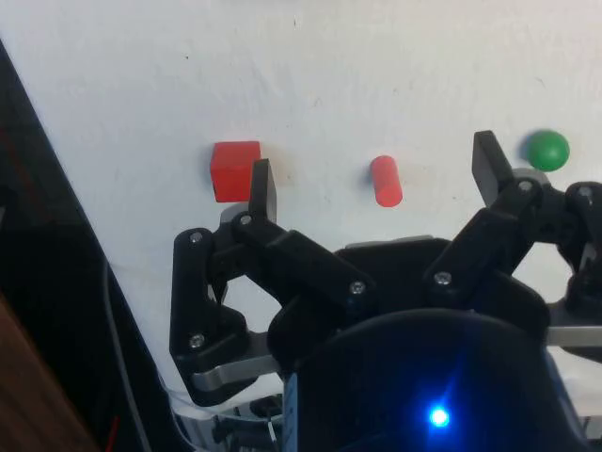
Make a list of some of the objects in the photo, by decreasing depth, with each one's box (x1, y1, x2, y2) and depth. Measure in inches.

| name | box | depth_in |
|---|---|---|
| red cylinder | [371, 155, 403, 207] | 24.9 |
| red cube | [211, 141, 261, 202] | 24.0 |
| green ball | [527, 130, 570, 172] | 24.0 |

